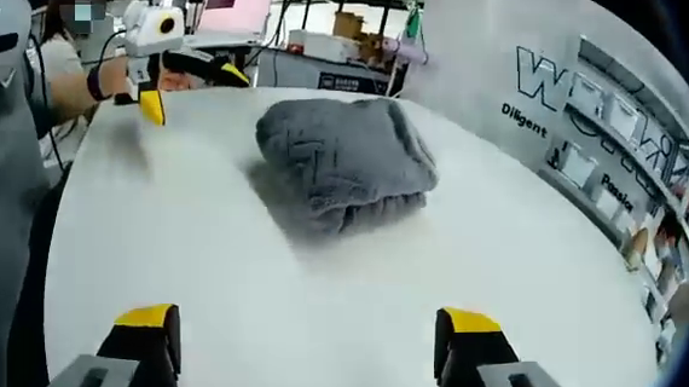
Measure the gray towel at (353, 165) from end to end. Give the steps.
Physical size ≈ 15.4 cm
Edge pixels: (311, 99), (389, 221)
Apparent size = sqrt((389 - 311)^2 + (221 - 99)^2) = 145 px
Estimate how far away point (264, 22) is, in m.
0.595
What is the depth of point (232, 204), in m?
0.234
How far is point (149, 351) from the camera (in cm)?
6.1
